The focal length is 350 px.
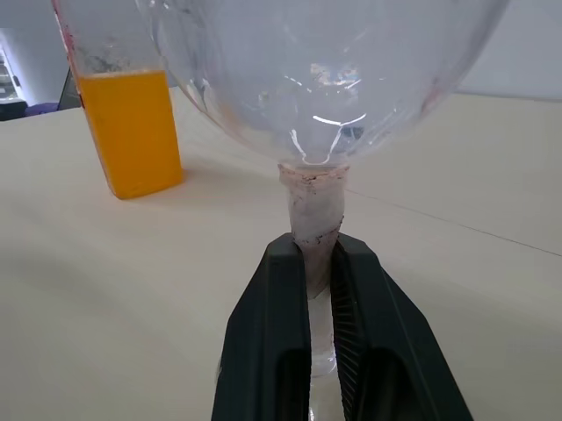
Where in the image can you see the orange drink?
(131,132)

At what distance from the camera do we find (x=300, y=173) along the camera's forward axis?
7.4 cm

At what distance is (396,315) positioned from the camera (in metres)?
0.064

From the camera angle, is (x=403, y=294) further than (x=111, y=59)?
No

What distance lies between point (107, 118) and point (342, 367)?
22.2 centimetres

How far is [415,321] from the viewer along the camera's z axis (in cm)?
6.4

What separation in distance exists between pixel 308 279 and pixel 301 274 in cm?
1.5

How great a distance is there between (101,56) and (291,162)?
0.197 m

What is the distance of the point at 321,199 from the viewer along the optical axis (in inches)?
2.99

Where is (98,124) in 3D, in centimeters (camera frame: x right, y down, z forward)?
(-11.8, -5.8, 22.9)

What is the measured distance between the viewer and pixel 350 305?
0.219 ft

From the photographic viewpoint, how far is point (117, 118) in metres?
0.232

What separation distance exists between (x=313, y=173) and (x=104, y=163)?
0.704 feet

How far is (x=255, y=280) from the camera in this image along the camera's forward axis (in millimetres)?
71

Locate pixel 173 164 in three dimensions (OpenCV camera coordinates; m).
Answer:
(-0.078, -0.036, 0.266)

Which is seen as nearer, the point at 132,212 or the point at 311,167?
the point at 311,167

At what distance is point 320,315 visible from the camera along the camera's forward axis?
9.1 cm

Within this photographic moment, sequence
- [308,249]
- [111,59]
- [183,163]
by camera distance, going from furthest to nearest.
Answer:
[183,163], [111,59], [308,249]
